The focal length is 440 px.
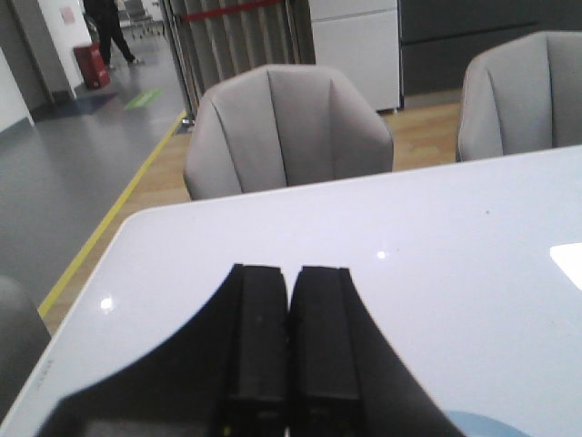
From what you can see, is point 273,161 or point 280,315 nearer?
point 280,315

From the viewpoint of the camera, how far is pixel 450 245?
0.626 m

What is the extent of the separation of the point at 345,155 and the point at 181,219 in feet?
1.451

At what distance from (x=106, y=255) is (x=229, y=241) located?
0.674ft

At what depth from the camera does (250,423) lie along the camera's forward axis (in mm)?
72

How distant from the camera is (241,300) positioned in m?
0.096

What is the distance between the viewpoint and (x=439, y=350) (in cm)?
47.5

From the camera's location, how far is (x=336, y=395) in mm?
70

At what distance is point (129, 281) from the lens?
26.22 inches

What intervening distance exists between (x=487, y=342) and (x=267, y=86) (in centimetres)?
79.6

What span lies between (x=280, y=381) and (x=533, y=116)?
1.073m

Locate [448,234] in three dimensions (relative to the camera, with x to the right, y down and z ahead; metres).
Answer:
(0.228, 0.052, 0.650)

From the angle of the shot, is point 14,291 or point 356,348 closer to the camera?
point 356,348

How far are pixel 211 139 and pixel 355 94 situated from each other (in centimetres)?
35.5

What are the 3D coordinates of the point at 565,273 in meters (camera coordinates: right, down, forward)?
(0.331, 0.091, 0.545)

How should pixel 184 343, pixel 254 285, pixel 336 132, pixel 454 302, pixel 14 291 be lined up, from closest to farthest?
1. pixel 184 343
2. pixel 254 285
3. pixel 454 302
4. pixel 14 291
5. pixel 336 132

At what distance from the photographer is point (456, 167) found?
823 millimetres

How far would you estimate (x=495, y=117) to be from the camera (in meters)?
0.964

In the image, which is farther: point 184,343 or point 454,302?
point 454,302

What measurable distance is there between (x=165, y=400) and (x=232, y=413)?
12 mm

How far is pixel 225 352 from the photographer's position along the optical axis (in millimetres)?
77

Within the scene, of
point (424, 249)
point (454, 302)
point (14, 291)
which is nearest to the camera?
point (454, 302)

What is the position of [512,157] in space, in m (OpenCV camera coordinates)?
(0.405, -0.076, 0.824)
